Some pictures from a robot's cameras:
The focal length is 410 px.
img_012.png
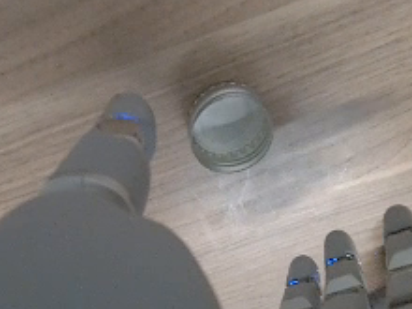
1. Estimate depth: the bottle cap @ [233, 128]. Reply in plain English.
In this image, the depth of the bottle cap @ [233, 128] is roughly 206 mm.
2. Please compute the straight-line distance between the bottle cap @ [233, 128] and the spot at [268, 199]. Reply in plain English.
Taking depth into account, the bottle cap @ [233, 128] and the spot at [268, 199] are 62 mm apart.
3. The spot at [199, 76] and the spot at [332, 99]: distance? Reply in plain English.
The vector from the spot at [199, 76] to the spot at [332, 99] has a length of 71 mm.
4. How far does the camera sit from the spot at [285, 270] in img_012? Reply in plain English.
The camera's distance to the spot at [285, 270] in img_012 comes out to 298 mm.
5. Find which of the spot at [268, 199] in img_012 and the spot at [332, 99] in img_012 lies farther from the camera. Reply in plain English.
Of the two, the spot at [268, 199] in img_012 and the spot at [332, 99] in img_012, the farther is the spot at [268, 199] in img_012.
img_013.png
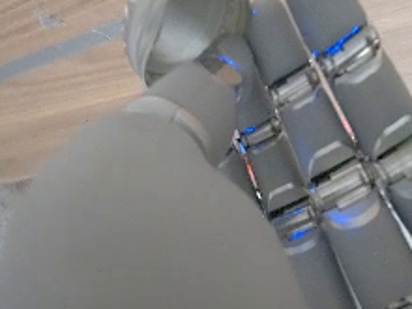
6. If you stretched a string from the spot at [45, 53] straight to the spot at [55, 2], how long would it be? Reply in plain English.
In the real scene, the spot at [45, 53] and the spot at [55, 2] are separated by 59 mm, point to point.
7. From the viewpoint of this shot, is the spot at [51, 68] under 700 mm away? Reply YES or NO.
YES
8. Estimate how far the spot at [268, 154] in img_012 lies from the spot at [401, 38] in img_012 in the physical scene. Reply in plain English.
A string stretched from the spot at [401, 38] in img_012 to the spot at [268, 154] in img_012 would measure 81 mm.
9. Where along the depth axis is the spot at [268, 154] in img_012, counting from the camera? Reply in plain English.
The estimated depth of the spot at [268, 154] in img_012 from the camera is 230 mm.
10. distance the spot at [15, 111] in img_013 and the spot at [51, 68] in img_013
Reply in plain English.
The distance separating the spot at [15, 111] in img_013 and the spot at [51, 68] in img_013 is roughly 91 mm.
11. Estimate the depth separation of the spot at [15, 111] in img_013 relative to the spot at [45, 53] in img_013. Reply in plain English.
The difference in camera distance, the spot at [15, 111] in img_013 minus the spot at [45, 53] in img_013, is 79 mm.
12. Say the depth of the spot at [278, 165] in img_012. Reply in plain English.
From the lens, the spot at [278, 165] in img_012 is about 236 mm away.
